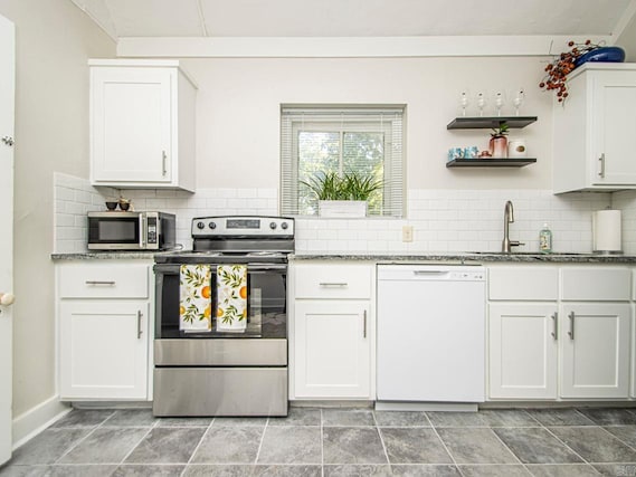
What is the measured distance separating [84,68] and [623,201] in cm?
392

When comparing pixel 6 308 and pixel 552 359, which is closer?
pixel 6 308

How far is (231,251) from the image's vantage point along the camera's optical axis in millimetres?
2464

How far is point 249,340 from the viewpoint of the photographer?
196 centimetres

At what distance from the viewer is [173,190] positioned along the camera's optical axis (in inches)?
104

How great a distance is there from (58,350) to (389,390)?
1947 millimetres

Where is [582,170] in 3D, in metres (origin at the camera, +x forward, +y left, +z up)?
(2.42, -1.85, 0.48)

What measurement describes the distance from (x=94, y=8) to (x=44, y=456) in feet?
8.96

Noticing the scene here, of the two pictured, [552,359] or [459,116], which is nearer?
[552,359]

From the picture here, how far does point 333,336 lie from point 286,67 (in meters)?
2.05

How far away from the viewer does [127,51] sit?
8.58 feet

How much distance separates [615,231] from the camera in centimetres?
250

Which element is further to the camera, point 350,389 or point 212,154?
point 212,154

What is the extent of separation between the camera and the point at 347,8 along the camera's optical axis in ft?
8.11

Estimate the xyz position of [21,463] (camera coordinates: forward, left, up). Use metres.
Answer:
(1.58, 1.39, -1.05)

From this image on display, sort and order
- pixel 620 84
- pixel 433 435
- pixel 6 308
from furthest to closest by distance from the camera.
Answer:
pixel 620 84
pixel 433 435
pixel 6 308

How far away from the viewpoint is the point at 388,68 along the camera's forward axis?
8.74 feet

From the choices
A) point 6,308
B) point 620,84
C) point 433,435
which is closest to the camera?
point 6,308

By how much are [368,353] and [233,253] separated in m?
1.11

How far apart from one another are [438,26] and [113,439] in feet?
11.1

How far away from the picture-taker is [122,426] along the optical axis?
1888 mm

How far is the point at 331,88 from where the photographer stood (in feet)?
8.77

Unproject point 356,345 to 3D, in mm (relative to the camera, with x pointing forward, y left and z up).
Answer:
(2048, -226, -641)
